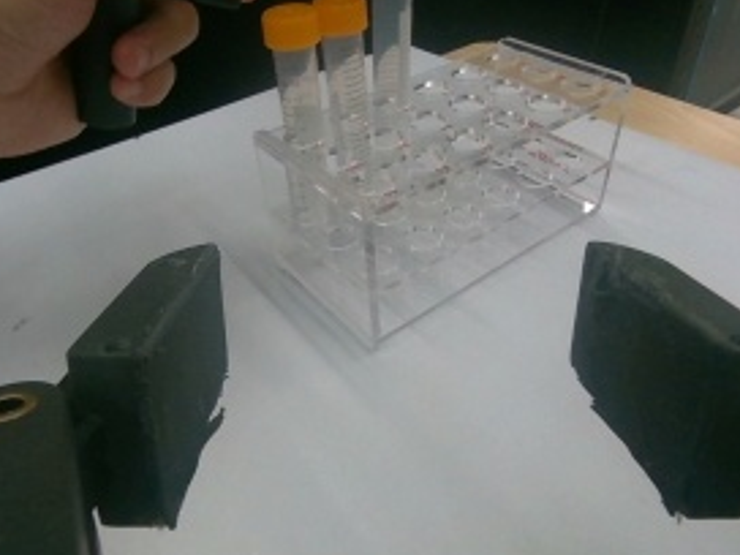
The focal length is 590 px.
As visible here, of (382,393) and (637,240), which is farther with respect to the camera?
(637,240)

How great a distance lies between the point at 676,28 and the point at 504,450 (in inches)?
54.31

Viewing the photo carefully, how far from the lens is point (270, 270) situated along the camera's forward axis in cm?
29.8

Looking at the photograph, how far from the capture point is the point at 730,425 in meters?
0.07

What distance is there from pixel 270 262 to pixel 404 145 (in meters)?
0.10

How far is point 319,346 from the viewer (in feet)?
0.84

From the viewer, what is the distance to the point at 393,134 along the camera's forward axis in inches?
9.96

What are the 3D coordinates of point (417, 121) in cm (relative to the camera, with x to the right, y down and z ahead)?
(2.1, -7.0, 26.6)

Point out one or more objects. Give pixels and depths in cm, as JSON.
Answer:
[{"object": "held tube", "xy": [393, 20], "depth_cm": 24.5}, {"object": "rack", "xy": [463, 183], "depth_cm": 23.6}]

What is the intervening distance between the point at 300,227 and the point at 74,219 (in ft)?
0.53

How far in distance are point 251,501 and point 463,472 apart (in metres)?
0.07

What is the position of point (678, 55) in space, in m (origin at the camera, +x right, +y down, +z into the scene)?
(0.681, -0.489, 1.321)

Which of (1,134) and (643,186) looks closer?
(1,134)

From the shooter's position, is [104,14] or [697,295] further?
[104,14]

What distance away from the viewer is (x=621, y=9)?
4.103 ft

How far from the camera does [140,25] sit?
222mm

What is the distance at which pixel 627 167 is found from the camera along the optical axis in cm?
35.1

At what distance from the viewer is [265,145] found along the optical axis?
25.2 centimetres
